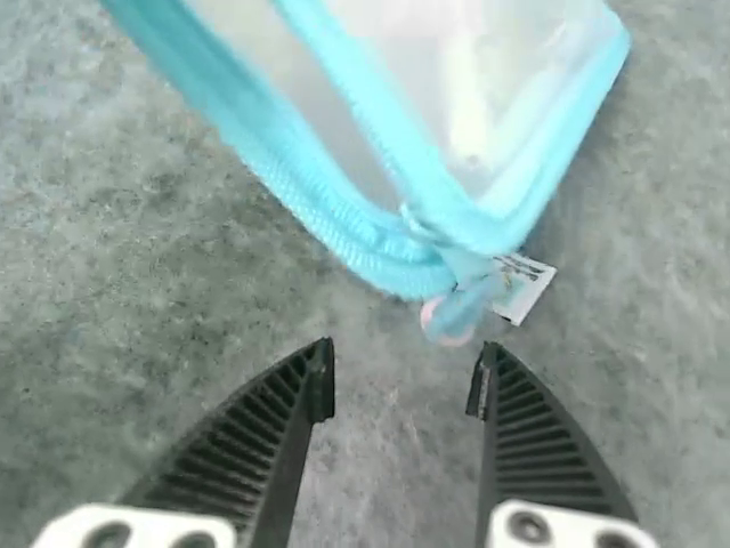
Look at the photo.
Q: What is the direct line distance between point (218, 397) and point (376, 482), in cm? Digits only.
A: 6.3
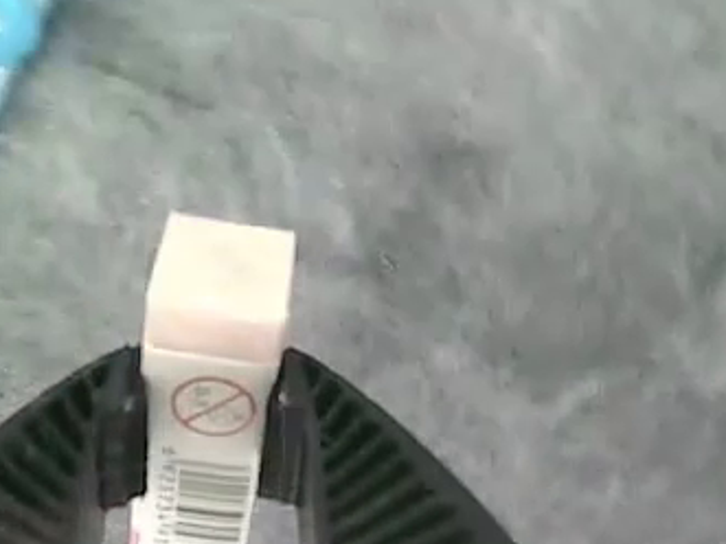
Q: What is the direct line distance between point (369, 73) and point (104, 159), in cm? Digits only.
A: 5.3
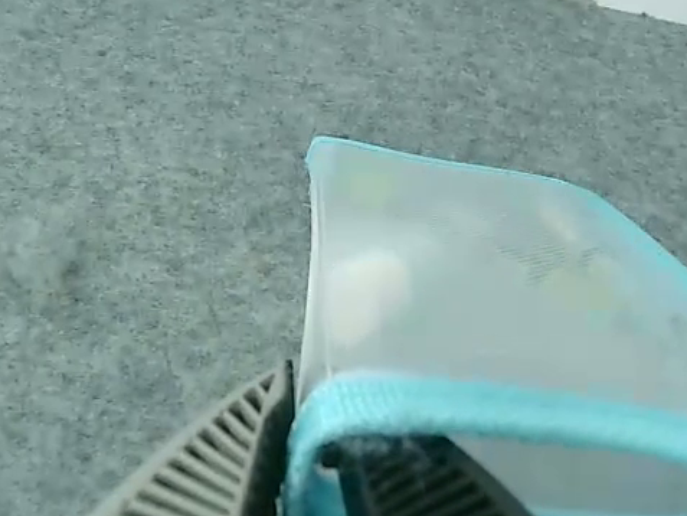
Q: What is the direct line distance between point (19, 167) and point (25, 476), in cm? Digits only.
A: 12.4
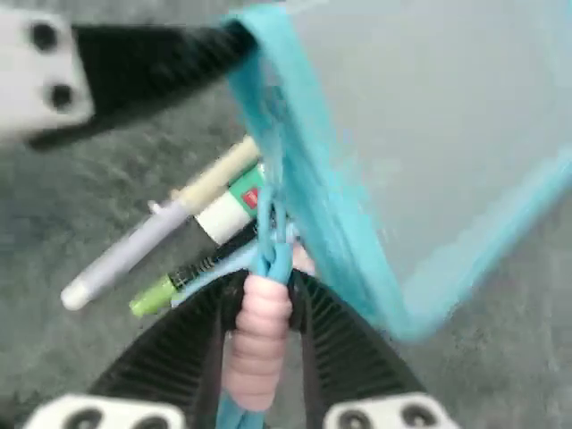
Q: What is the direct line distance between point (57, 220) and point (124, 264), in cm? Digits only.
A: 4.1
